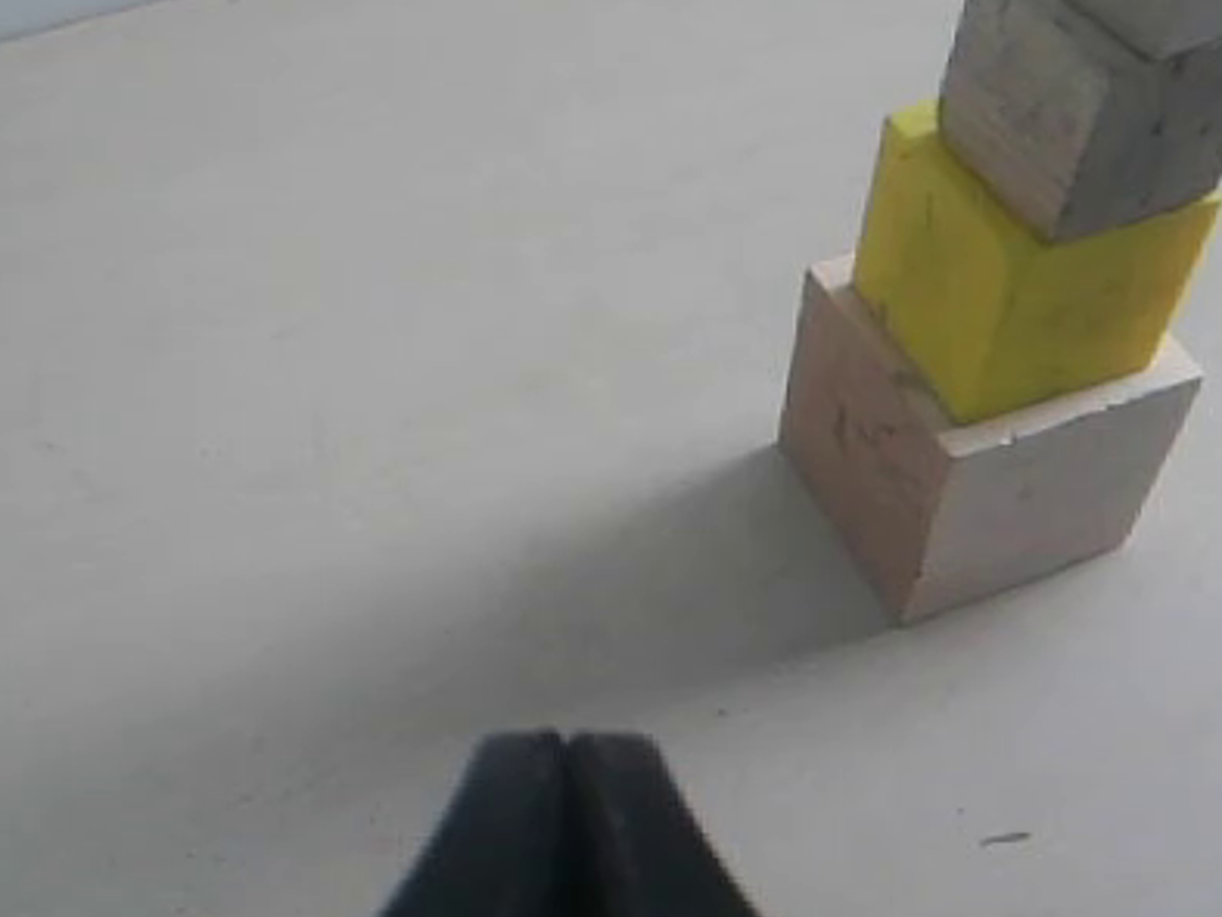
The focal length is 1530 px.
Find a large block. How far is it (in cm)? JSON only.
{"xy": [953, 511], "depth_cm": 41.6}
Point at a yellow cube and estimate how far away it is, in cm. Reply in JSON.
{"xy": [1015, 321], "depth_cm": 37.7}
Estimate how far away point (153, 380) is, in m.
0.523
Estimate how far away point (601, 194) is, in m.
0.583
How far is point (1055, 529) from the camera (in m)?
0.449
